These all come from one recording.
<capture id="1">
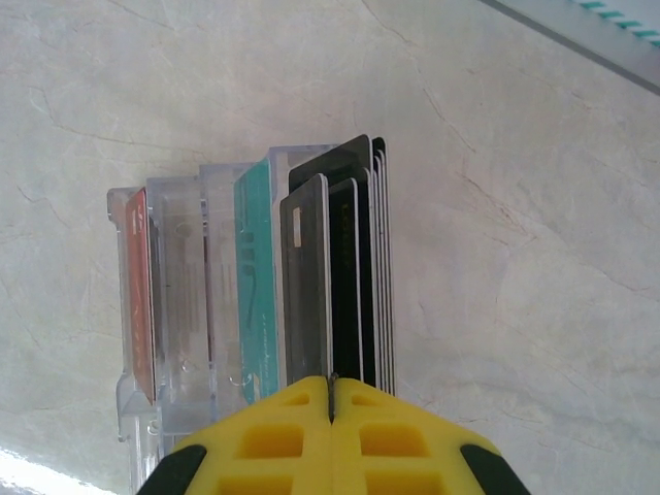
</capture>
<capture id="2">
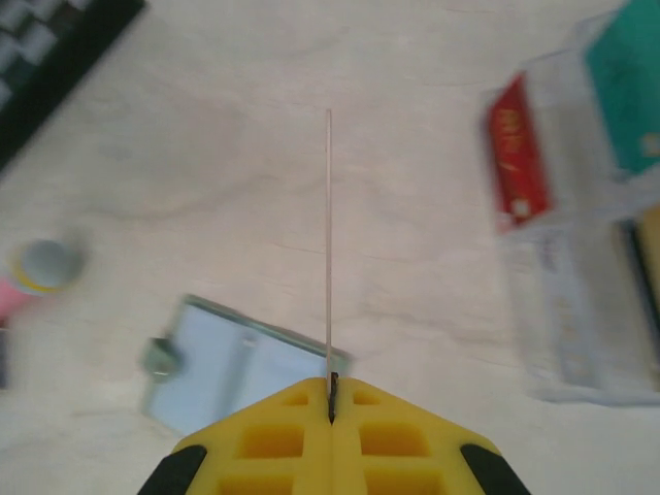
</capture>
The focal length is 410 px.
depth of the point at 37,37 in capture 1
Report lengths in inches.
7.9 inches.
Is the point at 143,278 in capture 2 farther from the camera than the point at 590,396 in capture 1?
Yes.
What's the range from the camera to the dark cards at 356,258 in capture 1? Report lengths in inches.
4.0 inches.
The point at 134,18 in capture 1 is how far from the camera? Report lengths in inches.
8.1 inches.
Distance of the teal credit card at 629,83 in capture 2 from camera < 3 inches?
No.
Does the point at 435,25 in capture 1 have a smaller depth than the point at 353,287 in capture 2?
Yes.
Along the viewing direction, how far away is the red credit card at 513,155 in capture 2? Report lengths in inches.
10.1 inches.
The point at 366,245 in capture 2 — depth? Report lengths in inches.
12.2 inches.
